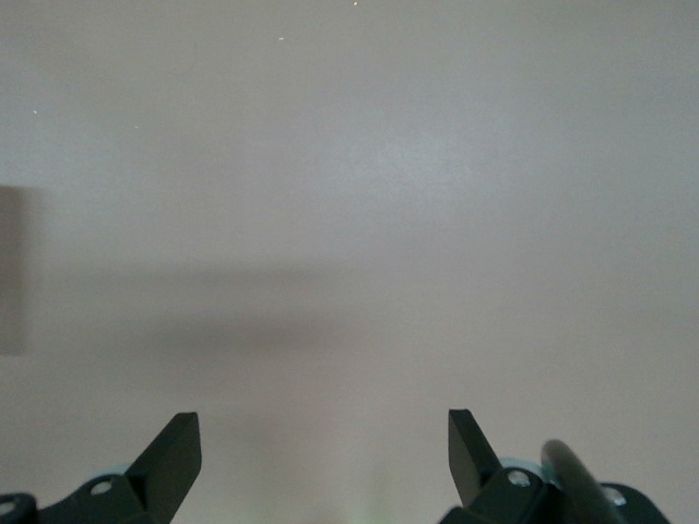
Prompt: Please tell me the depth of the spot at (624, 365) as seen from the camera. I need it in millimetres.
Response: 660 mm

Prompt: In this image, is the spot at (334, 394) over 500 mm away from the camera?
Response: yep

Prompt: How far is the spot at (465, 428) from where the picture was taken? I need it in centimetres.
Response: 13.2 cm

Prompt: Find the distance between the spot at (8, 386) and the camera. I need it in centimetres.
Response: 64.8 cm

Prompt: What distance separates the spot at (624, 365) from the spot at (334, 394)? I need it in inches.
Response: 18.0 in

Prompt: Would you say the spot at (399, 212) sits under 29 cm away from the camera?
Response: nope

